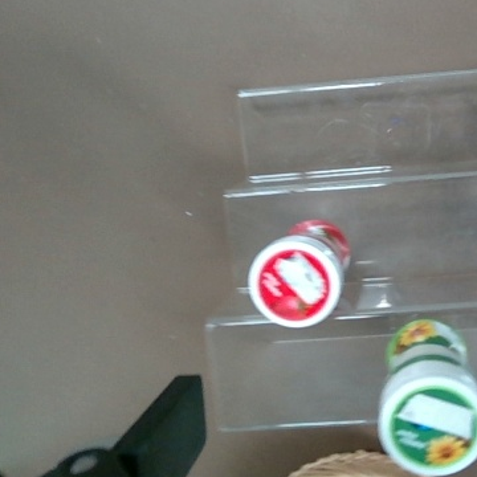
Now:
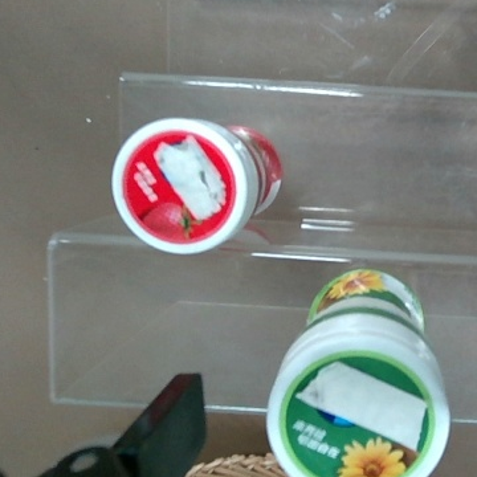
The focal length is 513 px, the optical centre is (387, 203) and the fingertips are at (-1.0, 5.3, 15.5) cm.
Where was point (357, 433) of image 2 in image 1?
[434, 433]
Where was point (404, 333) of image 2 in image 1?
[454, 369]
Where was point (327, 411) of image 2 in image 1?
[415, 422]
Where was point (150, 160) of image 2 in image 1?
[272, 271]
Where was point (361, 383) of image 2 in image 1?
[432, 405]
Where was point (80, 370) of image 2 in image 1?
[236, 407]
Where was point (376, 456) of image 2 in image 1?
[447, 445]
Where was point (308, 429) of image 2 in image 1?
[405, 434]
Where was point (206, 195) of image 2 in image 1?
[312, 288]
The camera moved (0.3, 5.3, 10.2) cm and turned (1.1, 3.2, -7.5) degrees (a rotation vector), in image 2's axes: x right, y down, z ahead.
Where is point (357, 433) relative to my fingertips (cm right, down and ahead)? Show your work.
Same point in image 1: (434, 433)
Lens distortion: small, but the parallax is too slight for a reliable depth
Estimated depth: about 14.7 cm
Right of the camera = (x - centre x) * depth / focal length = (357 - 387) * 14.7 / 513 = -0.9 cm
Down from the camera = (y - centre y) * depth / focal length = (433 - 203) * 14.7 / 513 = 6.6 cm
From the fingertips = (right, down, depth) - fingertips = (-0.9, 6.6, 14.7) - (-1.0, 5.3, 15.5) = (0.1, 1.3, -0.8) cm
Between the fingers? maybe
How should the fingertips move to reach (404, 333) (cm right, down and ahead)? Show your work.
Same point in image 1: (454, 369)
Lens distortion: small
Without the rotation = (454, 369) rotated by (-1.1, -3.2, 7.5) degrees = (403, 385)
Disparity in y = 385 - 333 = 52 px
Pixels from centre = 385 - 203 = 182 px
Depth = (focal length * move down - pixels from centre * move ahead) / disparity = (513 * 5.3 - 182 * 10.2) / 52 = (2718.9 - 1856.4) / 52 = 862.5 / 52 = 16.6 cm
Right of the camera = (x - centre x) * depth / focal length = (404 - 387) * 16.6 / 513 = 0.6 cm
Down from the camera = (y - centre y) * depth / focal length = (333 - 203) * 16.6 / 513 = 4.2 cm
From the fingertips = (right, down, depth) - fingertips = (0.6, 4.2, 16.6) - (-1.0, 5.3, 15.5) = (1.6, -1.1, 1.1) cm
Between the fingers? maybe
